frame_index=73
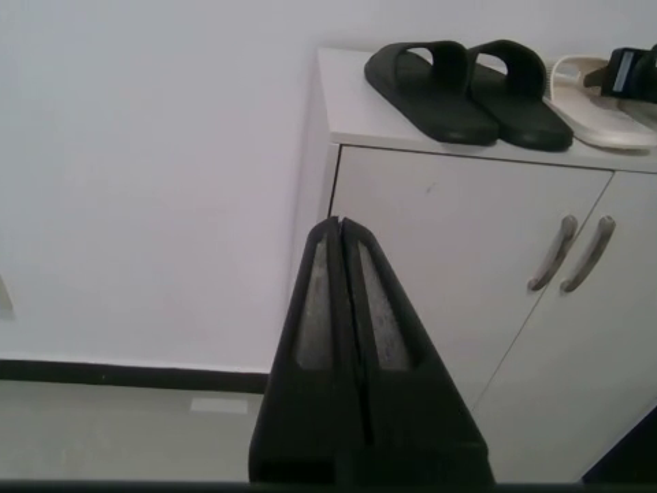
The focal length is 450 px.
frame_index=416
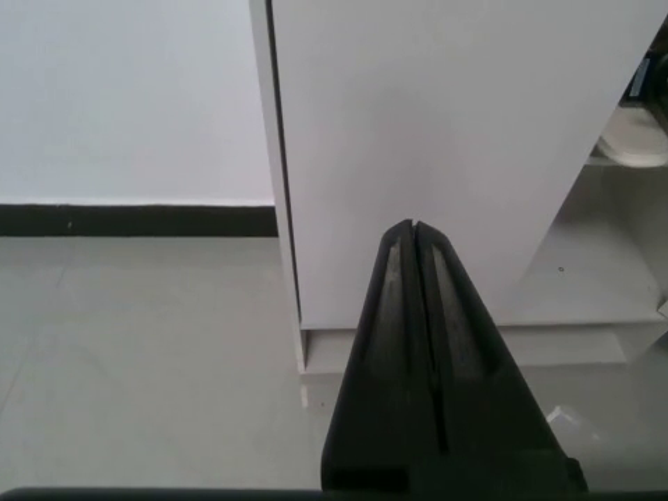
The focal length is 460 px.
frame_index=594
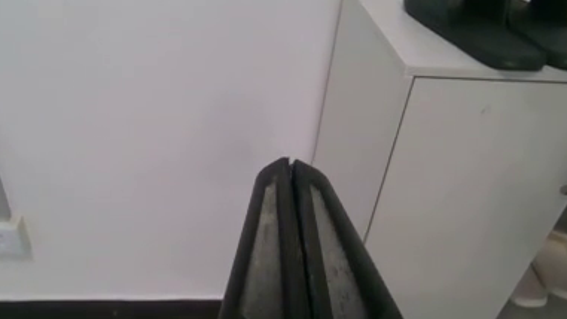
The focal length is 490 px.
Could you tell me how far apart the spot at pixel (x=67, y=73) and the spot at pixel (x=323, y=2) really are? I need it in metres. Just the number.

0.406

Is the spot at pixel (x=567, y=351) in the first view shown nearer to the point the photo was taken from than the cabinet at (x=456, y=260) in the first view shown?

no

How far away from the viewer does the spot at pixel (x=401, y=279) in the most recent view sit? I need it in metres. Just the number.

0.677

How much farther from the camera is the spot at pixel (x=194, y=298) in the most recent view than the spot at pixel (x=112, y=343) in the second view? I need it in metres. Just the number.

0.371

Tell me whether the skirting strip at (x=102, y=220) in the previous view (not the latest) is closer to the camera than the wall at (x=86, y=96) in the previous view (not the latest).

no

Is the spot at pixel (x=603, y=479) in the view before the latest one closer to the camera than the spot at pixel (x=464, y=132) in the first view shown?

no

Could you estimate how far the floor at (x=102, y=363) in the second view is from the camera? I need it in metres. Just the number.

0.675

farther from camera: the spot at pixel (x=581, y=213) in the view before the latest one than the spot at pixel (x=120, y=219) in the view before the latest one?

no

